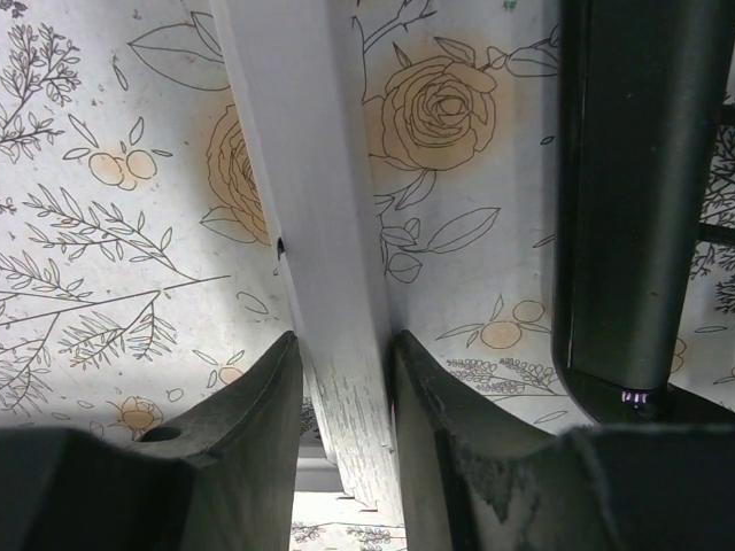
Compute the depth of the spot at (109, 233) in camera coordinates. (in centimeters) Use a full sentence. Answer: The estimated depth of the spot at (109, 233) from the camera is 14.2 centimeters.
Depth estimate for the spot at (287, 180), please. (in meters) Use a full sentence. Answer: From where the picture was taken, the spot at (287, 180) is about 0.112 meters away.
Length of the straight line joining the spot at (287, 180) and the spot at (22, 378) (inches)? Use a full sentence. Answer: The straight-line distance between the spot at (287, 180) and the spot at (22, 378) is 5.6 inches.
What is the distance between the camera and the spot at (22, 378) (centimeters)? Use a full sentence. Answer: The distance between the lens and the spot at (22, 378) is 17.9 centimeters.
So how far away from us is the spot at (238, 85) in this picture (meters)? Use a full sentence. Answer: Looking through the camera, the spot at (238, 85) is about 0.110 meters away.
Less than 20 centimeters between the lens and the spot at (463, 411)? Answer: Yes.
